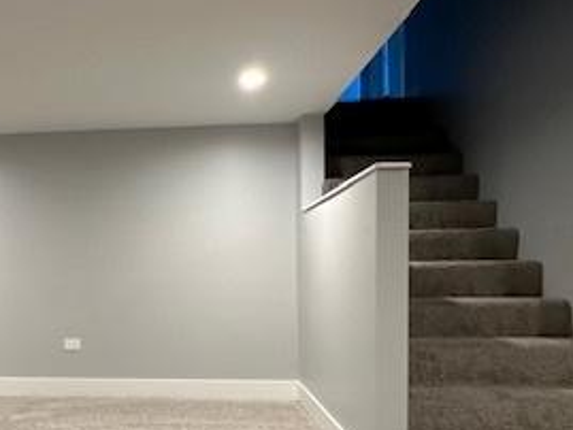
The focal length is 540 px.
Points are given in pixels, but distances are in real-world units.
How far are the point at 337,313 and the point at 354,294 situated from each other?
0.38 m

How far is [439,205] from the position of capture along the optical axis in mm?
4325

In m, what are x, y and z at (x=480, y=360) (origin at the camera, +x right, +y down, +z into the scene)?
(0.97, 0.81, 3.21)

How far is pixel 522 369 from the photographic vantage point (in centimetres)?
320

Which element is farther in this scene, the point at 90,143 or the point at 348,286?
the point at 90,143

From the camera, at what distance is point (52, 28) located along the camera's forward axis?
2.45 metres

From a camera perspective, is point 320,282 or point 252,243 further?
point 252,243

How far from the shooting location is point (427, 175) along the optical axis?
488 cm

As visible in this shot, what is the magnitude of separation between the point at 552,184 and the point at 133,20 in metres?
2.56

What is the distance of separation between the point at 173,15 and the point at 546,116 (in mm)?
2345

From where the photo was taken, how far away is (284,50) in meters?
3.04

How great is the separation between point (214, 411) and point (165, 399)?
1.71ft

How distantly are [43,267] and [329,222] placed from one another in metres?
2.38

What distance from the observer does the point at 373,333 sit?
254 centimetres

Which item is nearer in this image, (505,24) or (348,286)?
(348,286)

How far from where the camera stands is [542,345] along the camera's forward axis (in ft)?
10.6

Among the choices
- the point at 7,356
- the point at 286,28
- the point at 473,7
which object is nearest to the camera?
the point at 286,28

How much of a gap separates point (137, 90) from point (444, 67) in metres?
3.02

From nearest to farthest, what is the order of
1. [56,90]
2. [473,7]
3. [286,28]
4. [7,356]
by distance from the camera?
[286,28], [56,90], [7,356], [473,7]

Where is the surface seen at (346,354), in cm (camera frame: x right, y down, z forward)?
(27, 76, 299)

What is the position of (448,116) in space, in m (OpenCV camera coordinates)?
(1.26, -0.81, 5.32)

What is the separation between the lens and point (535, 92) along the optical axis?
389 cm

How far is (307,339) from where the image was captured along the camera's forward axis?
4.05m
